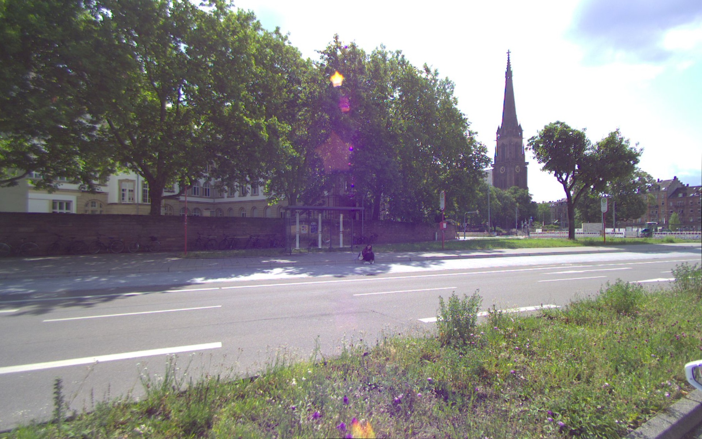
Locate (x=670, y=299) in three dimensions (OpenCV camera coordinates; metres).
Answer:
(5.23, 1.23, 5.94)

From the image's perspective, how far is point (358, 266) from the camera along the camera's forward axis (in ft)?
50.2

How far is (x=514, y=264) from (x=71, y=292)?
51.7 ft

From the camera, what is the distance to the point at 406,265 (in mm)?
15791

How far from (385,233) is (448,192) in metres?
9.83

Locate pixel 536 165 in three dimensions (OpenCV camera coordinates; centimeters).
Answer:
(1824, -541, 3588)

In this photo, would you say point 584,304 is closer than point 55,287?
Yes

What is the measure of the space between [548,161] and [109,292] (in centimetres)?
3524

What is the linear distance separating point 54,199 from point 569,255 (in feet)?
181

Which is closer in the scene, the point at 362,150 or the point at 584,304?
the point at 584,304

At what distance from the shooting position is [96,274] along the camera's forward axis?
12938mm

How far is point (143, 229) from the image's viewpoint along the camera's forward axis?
21.9m

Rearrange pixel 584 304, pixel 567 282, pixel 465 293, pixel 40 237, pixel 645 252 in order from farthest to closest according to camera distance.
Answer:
pixel 645 252 → pixel 40 237 → pixel 567 282 → pixel 465 293 → pixel 584 304

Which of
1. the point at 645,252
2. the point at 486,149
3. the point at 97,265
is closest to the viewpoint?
the point at 97,265

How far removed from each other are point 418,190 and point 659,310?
34892 millimetres

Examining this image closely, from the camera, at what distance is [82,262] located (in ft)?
49.1

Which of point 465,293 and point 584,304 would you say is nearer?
point 584,304

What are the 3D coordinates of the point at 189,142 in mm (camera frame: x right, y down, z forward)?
(-8283, -3888, 18204)

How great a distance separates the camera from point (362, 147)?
31.8 meters

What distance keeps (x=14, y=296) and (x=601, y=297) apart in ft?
43.6

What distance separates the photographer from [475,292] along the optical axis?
8.37 m

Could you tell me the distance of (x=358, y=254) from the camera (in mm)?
17369

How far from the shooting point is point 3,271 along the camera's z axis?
12.5m
